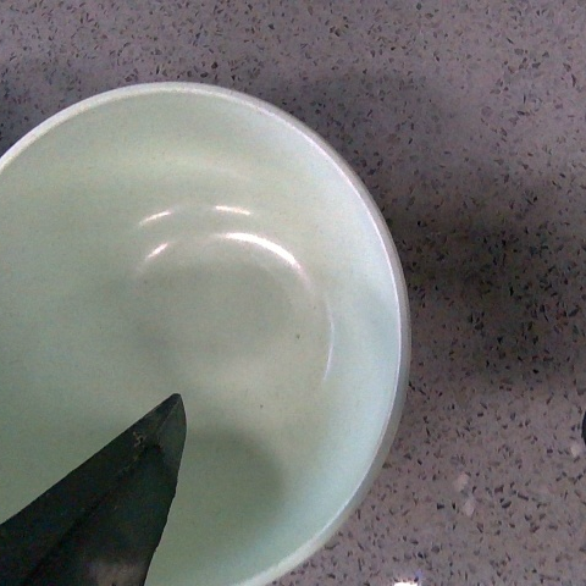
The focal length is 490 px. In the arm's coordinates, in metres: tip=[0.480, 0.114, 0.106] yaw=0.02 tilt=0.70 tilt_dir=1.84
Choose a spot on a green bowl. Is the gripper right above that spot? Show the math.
Green bowl: at (171, 238)
Where the gripper would land: (377, 404)
Error right in the image ≈ -0.080 m
Error up in the image ≈ 0.054 m
Image right, in the arm's axes = (cos(yaw), sin(yaw)) = (cos(0.02), sin(0.02)) = (1.000, 0.020)
Image up, in the arm's axes = (-sin(yaw), cos(yaw)) = (-0.020, 1.000)
Move = error right · image right + error up · image up = -0.080 · (1.000, 0.020) + 0.054 · (-0.020, 1.000) = (-0.081, 0.052) m
New position = tip + move = (0.480, 0.114) + (-0.081, 0.052) = (0.399, 0.166) m
Length of the move = √((-0.081)² + 0.052²) = 0.096 m
Lined up (within 0.02 m)? 0.096 ≥ 0.02, so no
